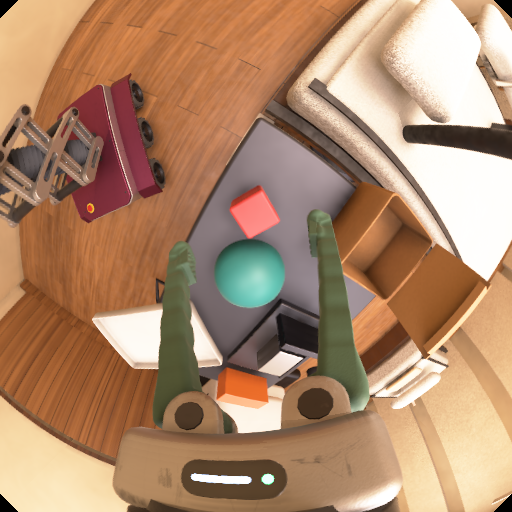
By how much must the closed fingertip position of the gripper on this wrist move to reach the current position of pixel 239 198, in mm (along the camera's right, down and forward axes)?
(-17, -64, 108)

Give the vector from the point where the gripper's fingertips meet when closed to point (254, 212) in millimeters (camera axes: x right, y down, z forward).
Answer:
(4, -40, 90)

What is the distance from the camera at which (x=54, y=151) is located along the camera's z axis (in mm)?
368

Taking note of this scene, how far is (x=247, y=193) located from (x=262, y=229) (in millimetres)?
55

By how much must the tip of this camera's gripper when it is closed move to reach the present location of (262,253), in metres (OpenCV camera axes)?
(0.015, 0.011, 0.138)

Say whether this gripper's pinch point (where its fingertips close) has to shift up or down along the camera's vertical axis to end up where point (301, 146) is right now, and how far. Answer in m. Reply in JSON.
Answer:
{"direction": "up", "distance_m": 0.142}

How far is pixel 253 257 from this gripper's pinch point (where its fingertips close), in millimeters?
132

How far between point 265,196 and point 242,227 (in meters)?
0.05

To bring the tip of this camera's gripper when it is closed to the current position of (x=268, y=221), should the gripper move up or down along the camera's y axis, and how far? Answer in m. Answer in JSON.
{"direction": "up", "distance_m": 0.029}

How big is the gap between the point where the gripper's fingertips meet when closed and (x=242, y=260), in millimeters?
132

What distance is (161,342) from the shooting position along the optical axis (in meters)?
0.08

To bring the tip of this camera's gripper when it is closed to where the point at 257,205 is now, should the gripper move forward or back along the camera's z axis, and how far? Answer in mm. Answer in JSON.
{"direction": "forward", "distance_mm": 86}

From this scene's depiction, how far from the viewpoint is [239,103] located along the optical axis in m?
0.84

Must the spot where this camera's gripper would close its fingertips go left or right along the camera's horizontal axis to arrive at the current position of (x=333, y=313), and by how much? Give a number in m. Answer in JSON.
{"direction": "right", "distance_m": 0.034}

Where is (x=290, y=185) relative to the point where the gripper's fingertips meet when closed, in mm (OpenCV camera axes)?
(57, -89, 124)

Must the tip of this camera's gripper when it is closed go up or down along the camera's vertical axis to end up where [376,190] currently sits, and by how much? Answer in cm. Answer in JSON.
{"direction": "up", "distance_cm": 7.5}

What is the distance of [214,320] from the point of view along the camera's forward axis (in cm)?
41.3

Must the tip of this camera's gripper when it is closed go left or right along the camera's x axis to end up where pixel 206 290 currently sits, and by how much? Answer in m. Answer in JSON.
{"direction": "left", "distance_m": 0.085}

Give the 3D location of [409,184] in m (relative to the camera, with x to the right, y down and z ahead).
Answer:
(0.604, -0.281, 0.642)

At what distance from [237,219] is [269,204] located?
0.148 feet
